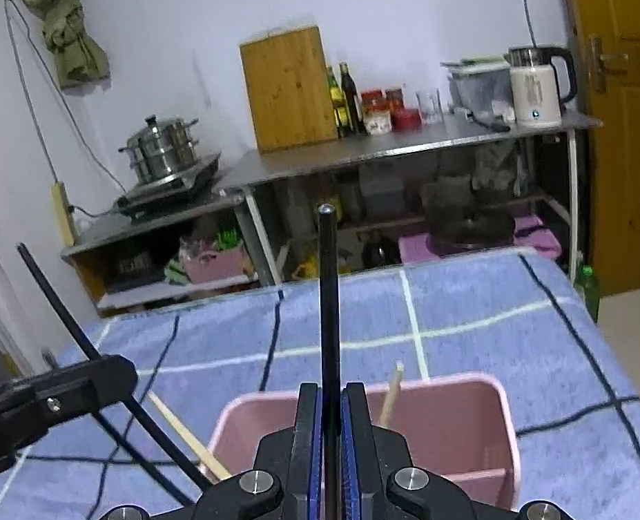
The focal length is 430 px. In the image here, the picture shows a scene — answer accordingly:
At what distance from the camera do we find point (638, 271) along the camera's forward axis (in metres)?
1.31

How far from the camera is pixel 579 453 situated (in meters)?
0.26

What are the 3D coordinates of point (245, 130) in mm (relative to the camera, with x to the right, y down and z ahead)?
(-291, -511, 1601)

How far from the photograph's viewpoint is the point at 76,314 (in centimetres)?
137.1

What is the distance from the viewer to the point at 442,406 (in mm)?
205

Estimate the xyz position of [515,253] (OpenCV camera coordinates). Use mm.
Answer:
(265, -13, 536)

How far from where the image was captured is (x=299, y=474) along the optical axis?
79 millimetres

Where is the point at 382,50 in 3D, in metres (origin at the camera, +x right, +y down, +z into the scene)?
(0.224, -0.776, 1.422)

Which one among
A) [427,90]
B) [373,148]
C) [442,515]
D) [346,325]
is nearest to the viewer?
[442,515]

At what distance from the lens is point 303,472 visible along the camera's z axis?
79mm

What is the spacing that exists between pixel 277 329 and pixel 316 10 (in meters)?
1.32

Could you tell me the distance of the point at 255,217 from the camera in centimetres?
127.9

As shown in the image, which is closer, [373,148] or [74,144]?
[373,148]

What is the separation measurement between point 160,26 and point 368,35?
0.81 meters

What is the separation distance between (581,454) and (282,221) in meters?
1.35

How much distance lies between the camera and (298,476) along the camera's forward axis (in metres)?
0.08

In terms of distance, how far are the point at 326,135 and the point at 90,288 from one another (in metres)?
1.04

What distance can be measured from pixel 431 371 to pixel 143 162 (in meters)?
1.27

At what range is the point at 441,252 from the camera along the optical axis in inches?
53.64

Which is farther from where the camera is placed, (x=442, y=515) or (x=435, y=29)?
(x=435, y=29)

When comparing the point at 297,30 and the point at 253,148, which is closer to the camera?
the point at 297,30

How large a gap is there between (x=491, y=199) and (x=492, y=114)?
31.5 cm

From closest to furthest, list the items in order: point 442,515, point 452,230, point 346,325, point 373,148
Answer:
point 442,515
point 346,325
point 373,148
point 452,230
